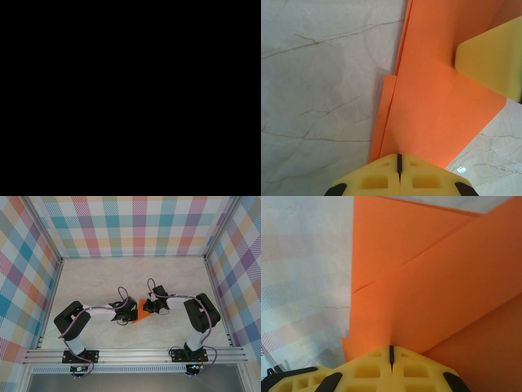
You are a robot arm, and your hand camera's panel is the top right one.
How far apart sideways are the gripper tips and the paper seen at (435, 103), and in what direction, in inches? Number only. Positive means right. 0.8
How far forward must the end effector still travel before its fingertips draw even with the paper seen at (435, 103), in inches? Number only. 0.8
